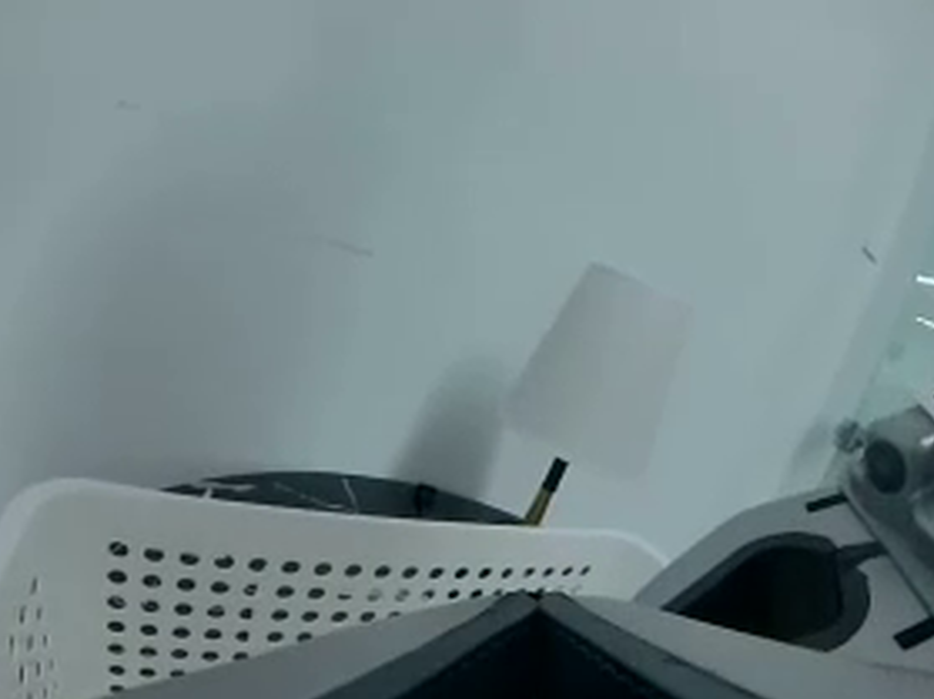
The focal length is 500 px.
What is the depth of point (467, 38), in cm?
53.2
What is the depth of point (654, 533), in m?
0.94
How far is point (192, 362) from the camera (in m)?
0.51
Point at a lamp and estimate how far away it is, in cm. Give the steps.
Position in the image: (590, 392)
Endpoints: (523, 373), (653, 434)
Size in the image = √((653 - 523)² + (434 - 373)²) = 144 px
True size ≈ 13.4 cm
Depth = focal length × true size / size in the image = 500 × 13.4 / 144 = 46.5 cm
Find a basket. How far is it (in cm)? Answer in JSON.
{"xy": [102, 586], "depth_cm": 17.1}
